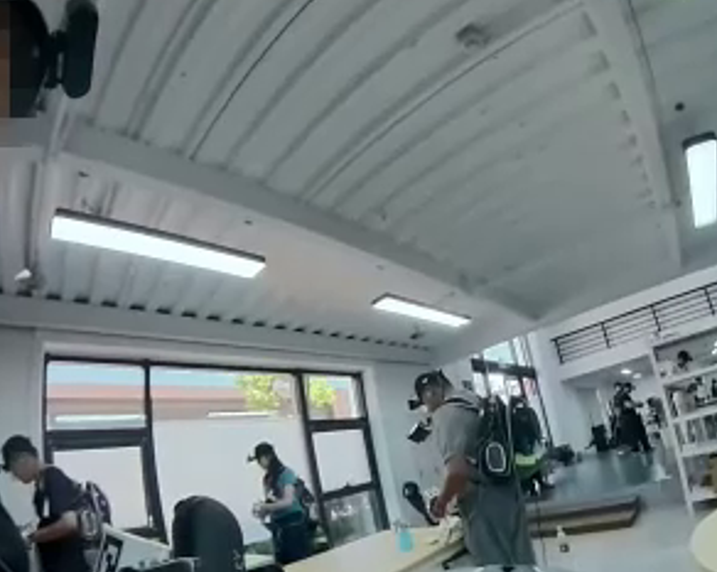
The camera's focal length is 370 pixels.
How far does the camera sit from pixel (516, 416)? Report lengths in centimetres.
Approximately 168.9 cm.
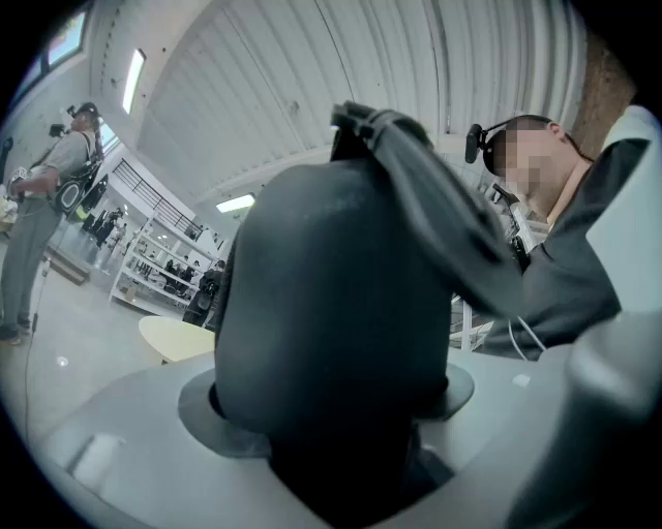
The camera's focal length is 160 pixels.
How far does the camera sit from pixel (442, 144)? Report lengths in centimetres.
Approximately 106.9 cm.
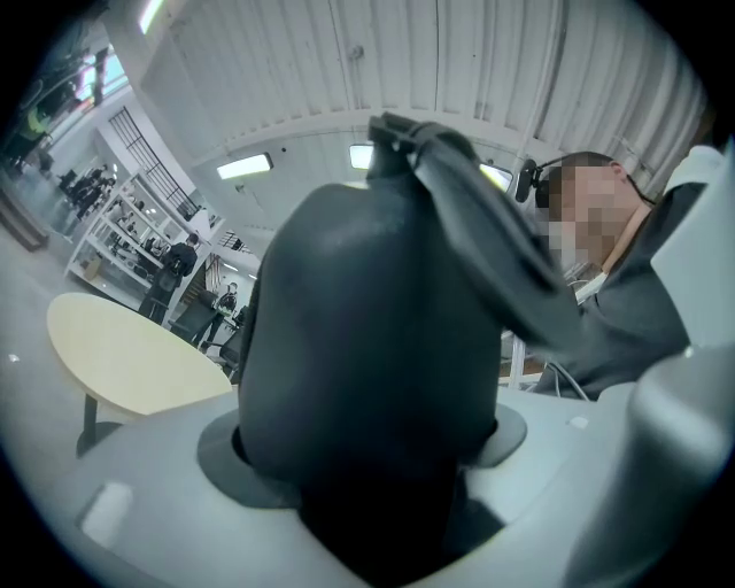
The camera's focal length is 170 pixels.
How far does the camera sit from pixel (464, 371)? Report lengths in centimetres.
Approximately 8.6 cm.
